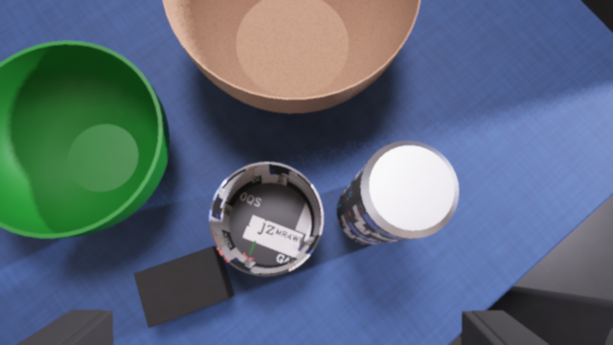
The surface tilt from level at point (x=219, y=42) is 53 deg.
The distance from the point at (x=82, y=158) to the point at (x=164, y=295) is 138 millimeters.
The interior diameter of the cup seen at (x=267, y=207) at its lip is 77 millimeters.
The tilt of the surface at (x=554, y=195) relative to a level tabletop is 0 deg.
